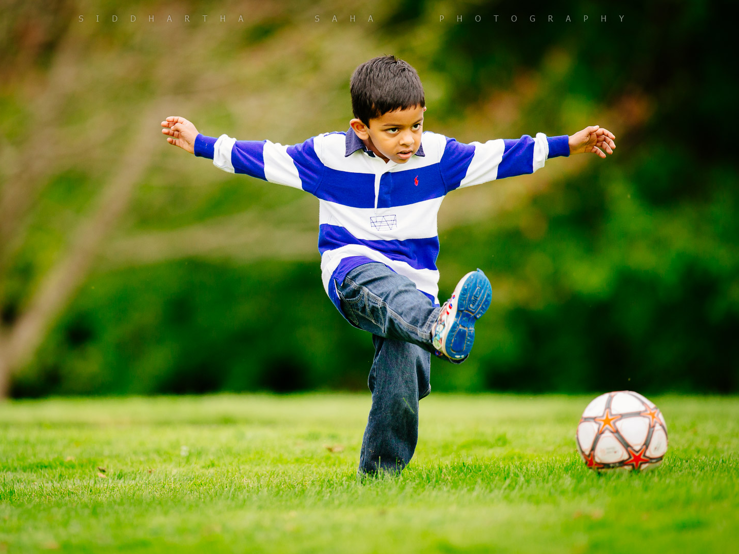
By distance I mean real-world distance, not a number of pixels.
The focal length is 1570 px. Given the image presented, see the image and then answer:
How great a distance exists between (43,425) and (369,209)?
7084 millimetres

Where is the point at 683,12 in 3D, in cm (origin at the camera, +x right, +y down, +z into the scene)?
(552, -464, 2764)

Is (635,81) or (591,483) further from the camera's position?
(635,81)

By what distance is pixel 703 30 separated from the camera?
94.0 feet

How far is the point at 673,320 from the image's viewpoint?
30554mm

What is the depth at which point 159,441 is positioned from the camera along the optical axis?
35.9ft

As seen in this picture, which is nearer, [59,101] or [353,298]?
[353,298]

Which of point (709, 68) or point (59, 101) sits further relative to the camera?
point (709, 68)

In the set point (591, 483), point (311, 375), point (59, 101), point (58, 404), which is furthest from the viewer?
point (311, 375)

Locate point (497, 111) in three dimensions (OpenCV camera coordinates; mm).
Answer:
(2389, -3097, 29342)

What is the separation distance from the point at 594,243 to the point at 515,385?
17.5 feet

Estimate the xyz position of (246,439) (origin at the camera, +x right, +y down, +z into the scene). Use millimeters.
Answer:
(-878, 1156, 11170)

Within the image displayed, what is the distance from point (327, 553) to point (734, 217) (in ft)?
76.5

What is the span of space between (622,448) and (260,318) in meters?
26.0

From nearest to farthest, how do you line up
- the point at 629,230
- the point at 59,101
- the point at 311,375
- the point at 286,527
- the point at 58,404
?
the point at 286,527
the point at 58,404
the point at 59,101
the point at 629,230
the point at 311,375

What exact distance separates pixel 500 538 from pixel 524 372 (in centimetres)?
2887

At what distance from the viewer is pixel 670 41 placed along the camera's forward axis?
30.0 meters

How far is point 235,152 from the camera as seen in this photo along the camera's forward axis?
785cm

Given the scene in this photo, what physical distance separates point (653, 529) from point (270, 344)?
28195 millimetres

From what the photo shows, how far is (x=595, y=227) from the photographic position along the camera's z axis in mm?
30693

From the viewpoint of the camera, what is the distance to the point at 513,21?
3164 centimetres

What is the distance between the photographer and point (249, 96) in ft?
81.5

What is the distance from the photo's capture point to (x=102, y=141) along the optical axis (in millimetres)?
24314
